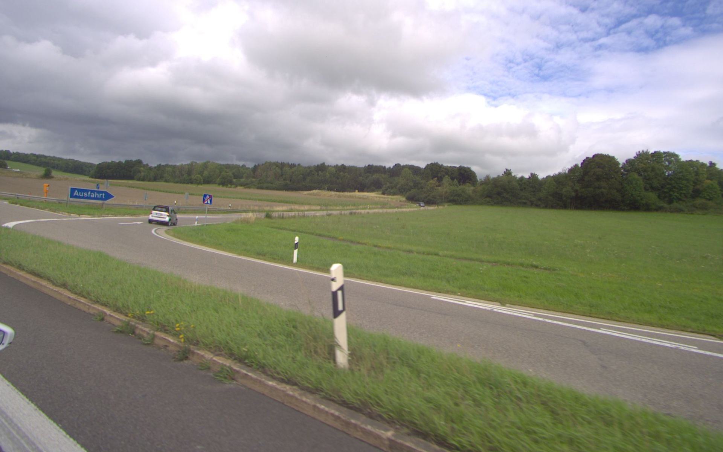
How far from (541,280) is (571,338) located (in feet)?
25.0

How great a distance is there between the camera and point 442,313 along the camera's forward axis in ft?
25.9

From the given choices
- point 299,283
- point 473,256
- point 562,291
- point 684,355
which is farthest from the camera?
point 473,256

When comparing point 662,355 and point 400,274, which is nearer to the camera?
point 662,355

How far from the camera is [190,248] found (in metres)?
15.5

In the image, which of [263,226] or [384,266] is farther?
[263,226]

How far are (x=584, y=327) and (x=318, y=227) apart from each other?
90.7 feet

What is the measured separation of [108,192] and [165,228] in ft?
31.8

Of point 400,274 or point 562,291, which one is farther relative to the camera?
point 400,274

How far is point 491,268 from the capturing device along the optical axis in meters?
15.8

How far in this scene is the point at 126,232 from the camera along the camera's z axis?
19438 millimetres

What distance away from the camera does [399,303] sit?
8.60 m

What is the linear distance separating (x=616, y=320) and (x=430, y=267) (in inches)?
266

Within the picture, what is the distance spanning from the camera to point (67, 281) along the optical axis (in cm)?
567

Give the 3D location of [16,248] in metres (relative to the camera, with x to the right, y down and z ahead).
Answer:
(-7.25, 0.25, 7.78)

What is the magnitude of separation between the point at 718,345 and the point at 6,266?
1408 cm

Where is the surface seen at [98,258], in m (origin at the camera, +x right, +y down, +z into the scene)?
(-5.45, 0.44, 7.66)

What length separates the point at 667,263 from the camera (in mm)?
22006

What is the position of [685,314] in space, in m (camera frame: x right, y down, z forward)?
(8.96, 2.11, 10.34)

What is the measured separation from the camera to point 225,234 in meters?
23.2

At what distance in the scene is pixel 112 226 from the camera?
21913 mm

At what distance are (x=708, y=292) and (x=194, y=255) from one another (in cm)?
1916

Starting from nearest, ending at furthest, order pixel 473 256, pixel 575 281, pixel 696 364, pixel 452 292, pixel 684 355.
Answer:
pixel 696 364 → pixel 684 355 → pixel 452 292 → pixel 575 281 → pixel 473 256
